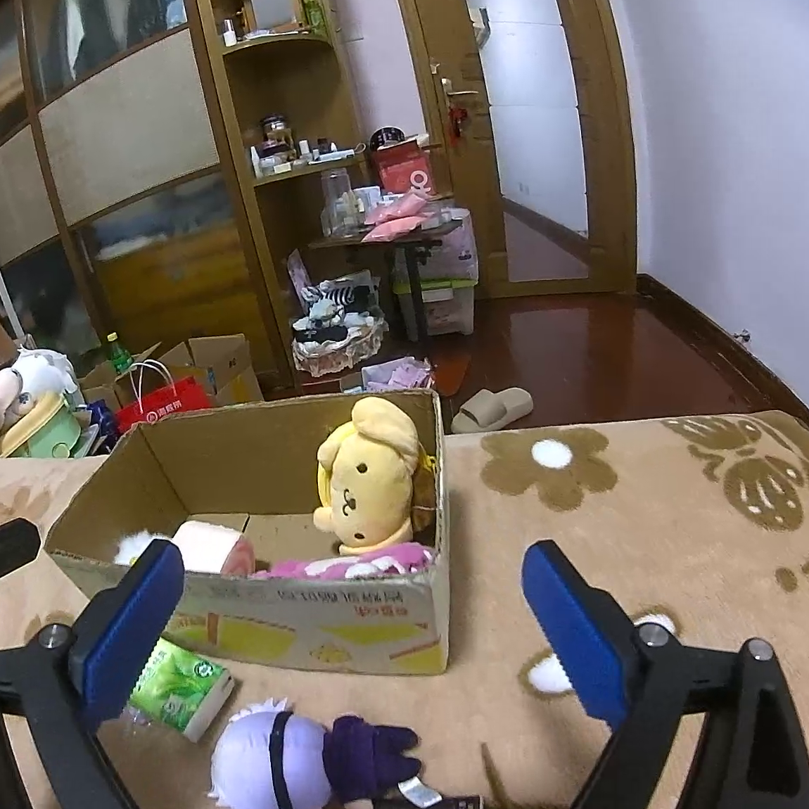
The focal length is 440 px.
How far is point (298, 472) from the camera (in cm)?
33.3
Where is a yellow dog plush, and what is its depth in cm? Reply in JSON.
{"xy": [373, 459], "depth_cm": 26.9}
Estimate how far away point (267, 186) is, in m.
1.17
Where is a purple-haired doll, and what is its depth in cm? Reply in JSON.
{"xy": [278, 767], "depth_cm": 15.5}
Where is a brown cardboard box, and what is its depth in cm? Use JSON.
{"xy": [228, 465], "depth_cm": 34.0}
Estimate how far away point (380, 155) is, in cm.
136.7
